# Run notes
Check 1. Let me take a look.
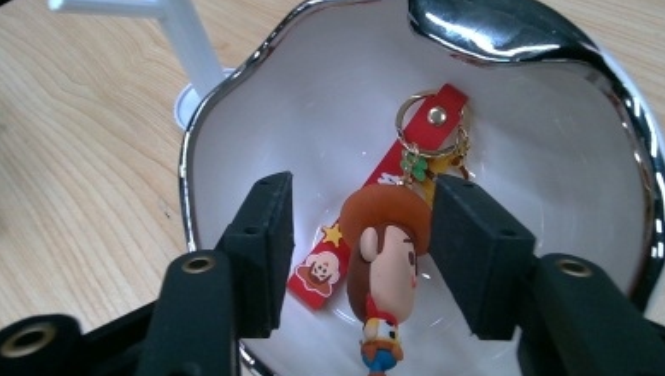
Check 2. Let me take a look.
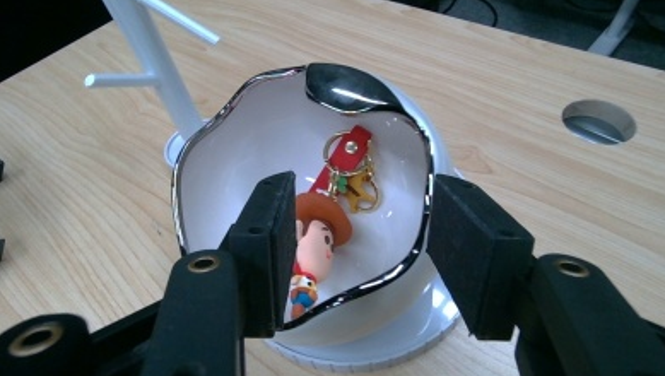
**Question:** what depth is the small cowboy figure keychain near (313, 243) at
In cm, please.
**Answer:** 17.8 cm

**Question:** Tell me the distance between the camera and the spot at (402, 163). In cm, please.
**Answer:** 21.0 cm

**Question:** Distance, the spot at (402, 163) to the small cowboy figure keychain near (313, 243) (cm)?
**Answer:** 7.1 cm

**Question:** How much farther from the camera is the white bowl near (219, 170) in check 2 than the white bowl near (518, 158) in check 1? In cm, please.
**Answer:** 6.4 cm

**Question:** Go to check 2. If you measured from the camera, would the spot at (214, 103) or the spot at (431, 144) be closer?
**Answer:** the spot at (431, 144)

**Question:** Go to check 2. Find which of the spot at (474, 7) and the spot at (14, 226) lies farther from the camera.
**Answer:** the spot at (474, 7)

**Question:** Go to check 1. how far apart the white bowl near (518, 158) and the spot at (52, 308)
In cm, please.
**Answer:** 23.5 cm

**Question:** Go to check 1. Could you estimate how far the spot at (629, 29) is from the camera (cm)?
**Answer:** 23.9 cm

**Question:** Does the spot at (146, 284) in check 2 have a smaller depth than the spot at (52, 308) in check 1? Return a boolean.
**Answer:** false

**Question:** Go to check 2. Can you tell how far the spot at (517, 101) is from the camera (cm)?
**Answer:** 30.5 cm

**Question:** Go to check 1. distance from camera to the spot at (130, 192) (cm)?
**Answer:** 22.3 cm

